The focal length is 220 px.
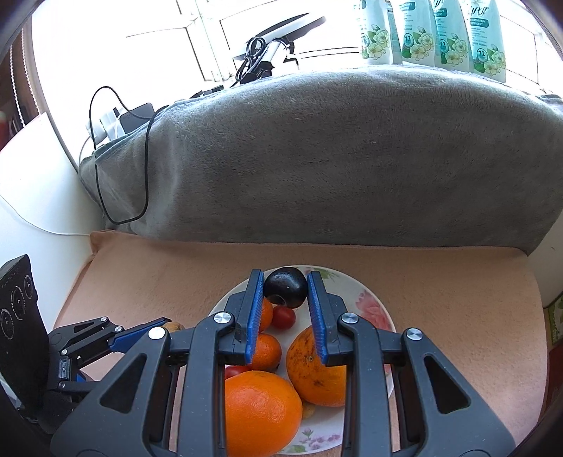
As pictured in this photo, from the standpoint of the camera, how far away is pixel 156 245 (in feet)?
1.124

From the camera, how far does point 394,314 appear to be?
0.172 m

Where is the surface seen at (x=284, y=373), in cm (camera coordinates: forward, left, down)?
(16.2, -0.1, 13.7)

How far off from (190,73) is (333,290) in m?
0.994

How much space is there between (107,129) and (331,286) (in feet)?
1.332

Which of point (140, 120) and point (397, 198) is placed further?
point (140, 120)

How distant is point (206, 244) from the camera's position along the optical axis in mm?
304

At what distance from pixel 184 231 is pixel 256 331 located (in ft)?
0.739

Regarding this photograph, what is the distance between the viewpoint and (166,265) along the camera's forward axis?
301 millimetres

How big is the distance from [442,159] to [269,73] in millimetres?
164

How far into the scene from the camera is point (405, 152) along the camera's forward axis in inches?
5.27

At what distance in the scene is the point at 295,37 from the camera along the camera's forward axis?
0.920 feet

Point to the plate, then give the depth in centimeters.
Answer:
(369,302), 16.7 centimeters

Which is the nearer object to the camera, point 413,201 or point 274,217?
point 413,201

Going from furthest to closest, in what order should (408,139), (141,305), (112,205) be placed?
(112,205), (141,305), (408,139)

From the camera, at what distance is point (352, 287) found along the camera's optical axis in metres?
0.182

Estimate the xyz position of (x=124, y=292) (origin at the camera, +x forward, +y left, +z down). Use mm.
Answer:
(283, 271, 120)

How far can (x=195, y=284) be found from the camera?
0.866 ft
